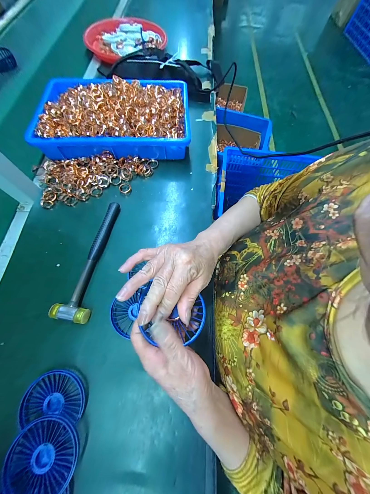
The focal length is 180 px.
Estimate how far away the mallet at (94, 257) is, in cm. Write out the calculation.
Opposite edges: (119, 204), (53, 319)
True size ≈ 25.8 cm
Size in the image = √((119 - 53)² + (319 - 204)²) = 133 px
Depth = focal length × true size / size in the image = 180 × 25.8 / 133 = 34.9 cm
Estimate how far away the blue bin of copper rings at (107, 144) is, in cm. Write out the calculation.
Opposite edges: (28, 125), (190, 127)
True size ≈ 40.4 cm
Size in the image = √((190 - 28)² + (127 - 125)²) = 162 px
Depth = focal length × true size / size in the image = 180 × 40.4 / 162 = 44.9 cm
